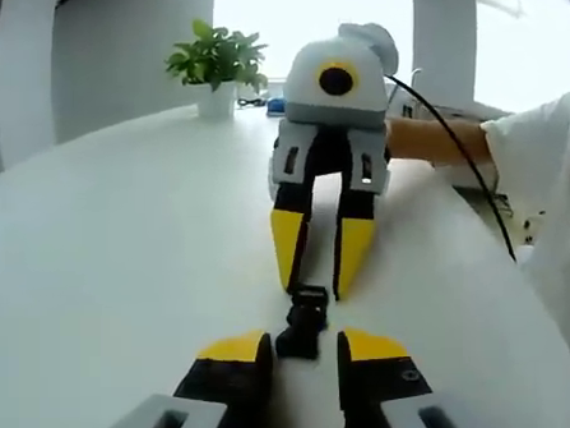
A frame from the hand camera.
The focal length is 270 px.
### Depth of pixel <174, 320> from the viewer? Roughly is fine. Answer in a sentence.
Pixel <174, 320> appears at a camera distance of 15 centimeters.

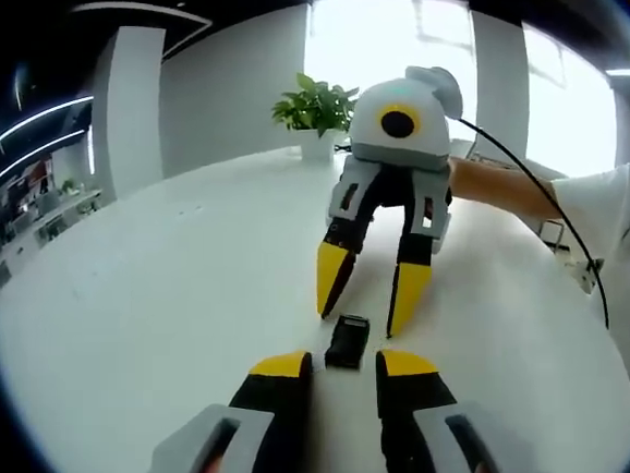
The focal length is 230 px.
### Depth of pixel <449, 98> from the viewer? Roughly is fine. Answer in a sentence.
Pixel <449, 98> appears at a camera distance of 13 centimeters.

